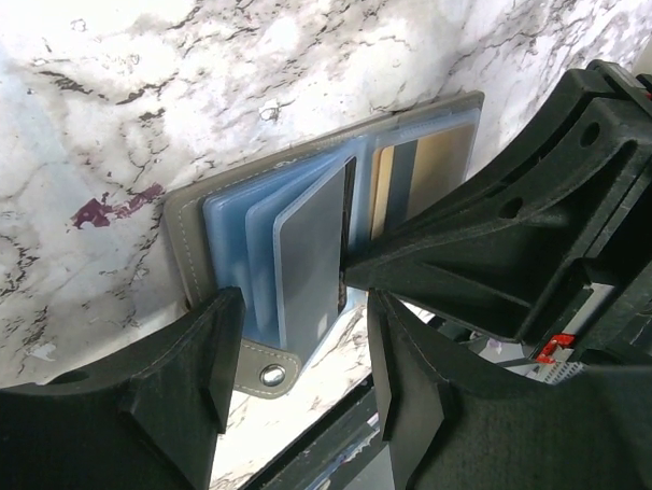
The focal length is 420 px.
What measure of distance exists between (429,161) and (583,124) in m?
0.07

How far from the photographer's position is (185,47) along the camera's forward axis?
0.11 metres

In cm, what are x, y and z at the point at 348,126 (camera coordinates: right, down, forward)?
(0.9, -4.6, 16.4)

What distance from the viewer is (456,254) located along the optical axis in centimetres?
17.2

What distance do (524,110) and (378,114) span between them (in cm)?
13.7

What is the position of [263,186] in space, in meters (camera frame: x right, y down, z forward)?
(-0.020, -0.019, 0.136)

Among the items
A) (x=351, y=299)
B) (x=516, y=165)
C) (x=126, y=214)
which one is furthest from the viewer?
(x=351, y=299)

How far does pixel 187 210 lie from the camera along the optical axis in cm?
12.9

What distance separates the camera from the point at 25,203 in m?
0.10

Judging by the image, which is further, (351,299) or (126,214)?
(351,299)

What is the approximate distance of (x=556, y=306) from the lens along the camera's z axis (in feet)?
0.51

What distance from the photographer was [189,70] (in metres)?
0.11

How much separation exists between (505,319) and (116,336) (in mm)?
153

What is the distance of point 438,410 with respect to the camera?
2.54 inches

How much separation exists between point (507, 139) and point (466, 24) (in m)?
0.10

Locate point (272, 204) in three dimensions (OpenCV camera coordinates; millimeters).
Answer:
(-17, -13, 139)

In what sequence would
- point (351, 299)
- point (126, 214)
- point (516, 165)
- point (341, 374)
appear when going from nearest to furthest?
point (126, 214)
point (516, 165)
point (351, 299)
point (341, 374)

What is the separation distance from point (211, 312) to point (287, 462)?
22.2 cm

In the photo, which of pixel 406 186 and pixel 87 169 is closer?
pixel 87 169

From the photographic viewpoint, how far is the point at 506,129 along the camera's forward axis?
0.26m

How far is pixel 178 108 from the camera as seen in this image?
0.12m

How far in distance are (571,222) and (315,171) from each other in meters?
0.09

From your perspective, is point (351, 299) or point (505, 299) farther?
point (351, 299)
